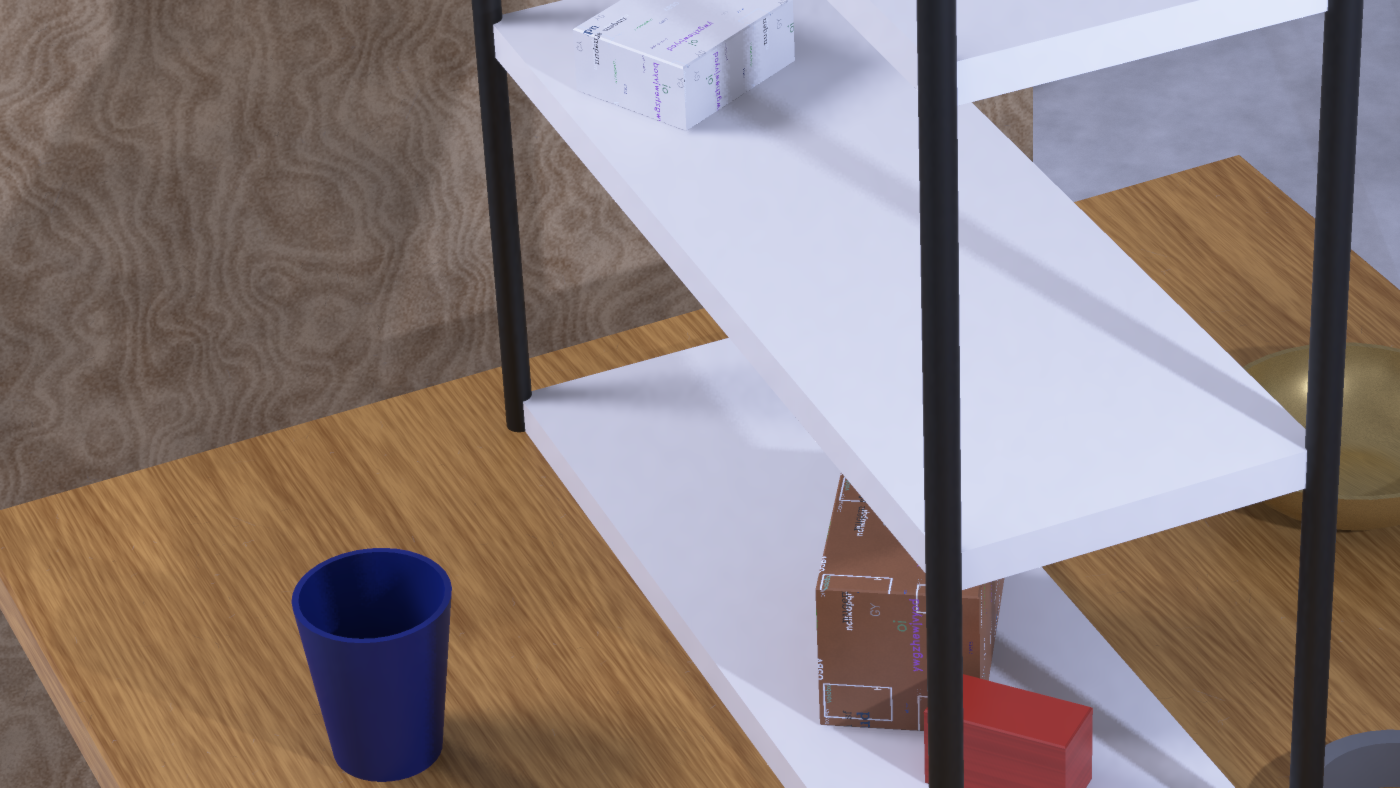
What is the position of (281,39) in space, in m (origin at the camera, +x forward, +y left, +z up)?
(2.227, 0.225, 0.190)

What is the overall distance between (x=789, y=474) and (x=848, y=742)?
206 mm

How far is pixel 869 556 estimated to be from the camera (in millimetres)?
1776

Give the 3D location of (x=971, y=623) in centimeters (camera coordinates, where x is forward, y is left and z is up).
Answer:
(175.7, -11.5, -9.7)

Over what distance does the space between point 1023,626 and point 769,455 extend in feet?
0.594

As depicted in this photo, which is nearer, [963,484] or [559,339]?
[963,484]

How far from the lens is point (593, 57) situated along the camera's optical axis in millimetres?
1834

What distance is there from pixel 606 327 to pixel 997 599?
2.012 feet

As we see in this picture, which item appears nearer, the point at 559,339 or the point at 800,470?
the point at 800,470

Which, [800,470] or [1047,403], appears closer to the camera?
[1047,403]

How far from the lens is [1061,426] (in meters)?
1.613

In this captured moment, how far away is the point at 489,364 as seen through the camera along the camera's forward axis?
2.394 metres

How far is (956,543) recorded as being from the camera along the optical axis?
1.535 m

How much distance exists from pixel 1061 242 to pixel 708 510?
283 mm

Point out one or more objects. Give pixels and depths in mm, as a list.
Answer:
- box [682, 54]: 1809 mm
- cup [378, 657]: 1760 mm

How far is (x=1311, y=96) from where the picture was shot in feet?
11.659

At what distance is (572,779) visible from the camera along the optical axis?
1804 mm

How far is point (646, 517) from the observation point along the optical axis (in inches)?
76.24
